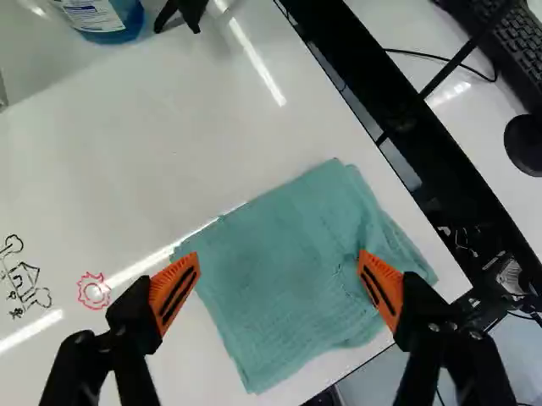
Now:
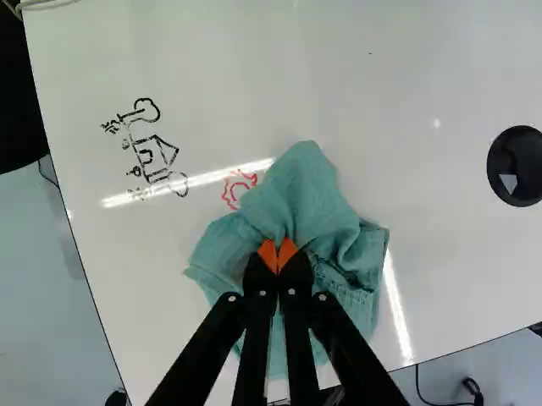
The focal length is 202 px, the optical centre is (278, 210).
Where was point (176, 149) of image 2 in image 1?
[38, 269]
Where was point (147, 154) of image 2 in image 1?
[18, 279]
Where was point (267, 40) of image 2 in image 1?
[93, 166]
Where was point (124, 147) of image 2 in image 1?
[2, 278]
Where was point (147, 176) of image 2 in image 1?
[20, 297]
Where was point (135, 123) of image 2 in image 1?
[7, 256]
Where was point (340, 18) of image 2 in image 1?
[146, 133]
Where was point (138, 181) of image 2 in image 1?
[15, 303]
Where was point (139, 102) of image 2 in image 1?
[8, 239]
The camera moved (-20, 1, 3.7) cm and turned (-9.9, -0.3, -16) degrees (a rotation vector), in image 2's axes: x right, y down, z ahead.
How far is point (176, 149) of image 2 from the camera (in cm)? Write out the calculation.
Match in image 1: (38, 269)
Lens distortion: too large to triangulate
Depth ≈ 21.3 cm
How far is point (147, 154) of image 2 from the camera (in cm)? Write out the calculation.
Match in image 1: (18, 279)
Lens distortion: too large to triangulate
Depth ≈ 21.3 cm
